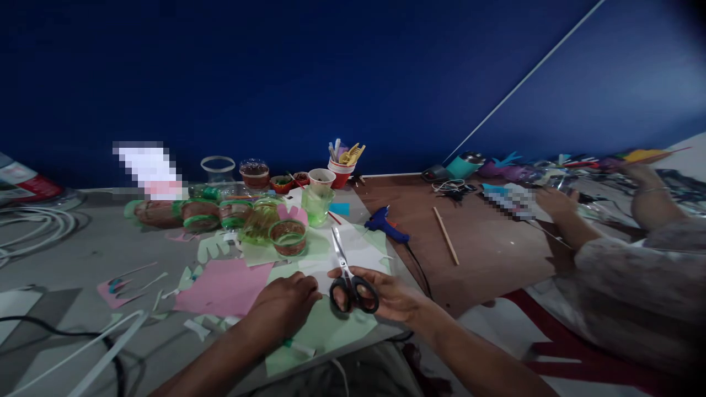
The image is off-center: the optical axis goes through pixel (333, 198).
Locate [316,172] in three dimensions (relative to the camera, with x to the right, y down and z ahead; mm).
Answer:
(-49, -97, 499)

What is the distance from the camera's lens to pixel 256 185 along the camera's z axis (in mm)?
444

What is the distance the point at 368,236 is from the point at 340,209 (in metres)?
0.12

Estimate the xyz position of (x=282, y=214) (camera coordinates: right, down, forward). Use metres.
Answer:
(-0.088, 0.038, 0.308)

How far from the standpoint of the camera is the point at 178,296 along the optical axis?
0.28 meters

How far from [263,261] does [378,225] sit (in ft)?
0.88

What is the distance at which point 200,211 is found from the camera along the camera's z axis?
0.36 metres

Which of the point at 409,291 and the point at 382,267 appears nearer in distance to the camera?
the point at 409,291

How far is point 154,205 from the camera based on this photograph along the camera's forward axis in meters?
0.33

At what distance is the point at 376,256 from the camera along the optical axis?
37.3 centimetres

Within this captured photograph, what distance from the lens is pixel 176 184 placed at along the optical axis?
389 millimetres

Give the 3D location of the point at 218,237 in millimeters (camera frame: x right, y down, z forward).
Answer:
(-239, 108, 364)

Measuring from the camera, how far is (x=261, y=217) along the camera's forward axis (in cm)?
33.7

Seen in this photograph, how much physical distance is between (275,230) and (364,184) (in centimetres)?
35.1

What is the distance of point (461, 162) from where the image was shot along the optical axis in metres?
0.63

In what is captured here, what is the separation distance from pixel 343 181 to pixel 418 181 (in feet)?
1.01

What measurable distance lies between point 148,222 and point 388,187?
0.61 m

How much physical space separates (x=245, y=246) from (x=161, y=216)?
0.18 m

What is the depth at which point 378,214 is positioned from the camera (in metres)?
0.46
